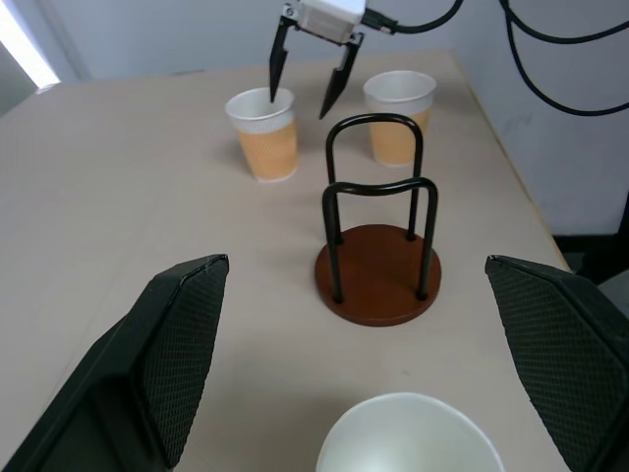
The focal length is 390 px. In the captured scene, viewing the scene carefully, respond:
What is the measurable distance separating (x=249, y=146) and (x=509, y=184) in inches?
10.32

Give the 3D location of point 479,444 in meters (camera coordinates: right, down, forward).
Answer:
(0.067, 0.085, 0.157)

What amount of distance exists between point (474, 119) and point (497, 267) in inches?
16.68

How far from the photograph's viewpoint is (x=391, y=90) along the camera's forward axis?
417mm

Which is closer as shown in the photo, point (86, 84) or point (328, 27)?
point (328, 27)

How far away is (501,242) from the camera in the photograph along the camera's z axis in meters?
0.326

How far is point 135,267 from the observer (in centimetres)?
36.1

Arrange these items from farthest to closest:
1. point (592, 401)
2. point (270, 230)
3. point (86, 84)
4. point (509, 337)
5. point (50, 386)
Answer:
point (86, 84)
point (270, 230)
point (50, 386)
point (509, 337)
point (592, 401)

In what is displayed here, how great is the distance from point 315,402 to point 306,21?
280 mm

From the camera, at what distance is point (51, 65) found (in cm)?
85.5

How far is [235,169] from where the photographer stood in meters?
0.455

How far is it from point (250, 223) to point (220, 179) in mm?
92

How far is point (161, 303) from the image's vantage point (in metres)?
0.068

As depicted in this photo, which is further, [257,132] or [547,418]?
[257,132]

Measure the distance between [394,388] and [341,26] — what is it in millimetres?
268

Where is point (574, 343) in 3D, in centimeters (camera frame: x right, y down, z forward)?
(4.6, 1.9, 6.8)

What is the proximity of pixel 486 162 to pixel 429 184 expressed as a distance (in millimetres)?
223

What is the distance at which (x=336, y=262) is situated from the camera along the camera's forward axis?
264mm

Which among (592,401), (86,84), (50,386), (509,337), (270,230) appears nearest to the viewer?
(592,401)

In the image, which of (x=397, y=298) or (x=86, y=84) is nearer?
(x=397, y=298)

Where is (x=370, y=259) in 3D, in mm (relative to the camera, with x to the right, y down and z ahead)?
(45, 18, 318)

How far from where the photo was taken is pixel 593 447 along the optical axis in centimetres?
6.4

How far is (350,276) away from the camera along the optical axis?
0.308 metres
